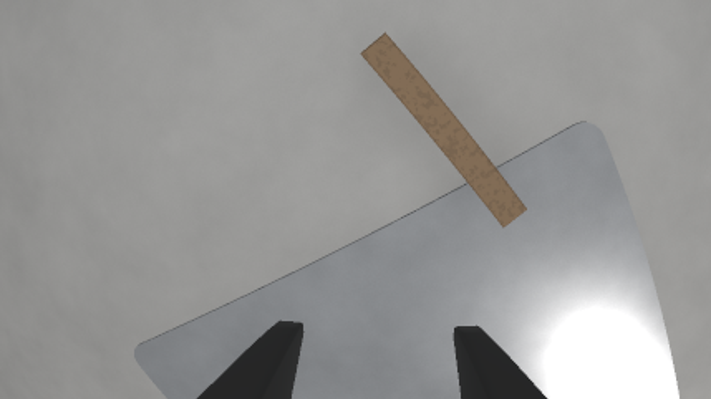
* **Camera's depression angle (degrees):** 72°
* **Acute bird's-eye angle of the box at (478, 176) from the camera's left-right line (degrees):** 49°
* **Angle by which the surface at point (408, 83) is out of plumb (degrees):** 90°
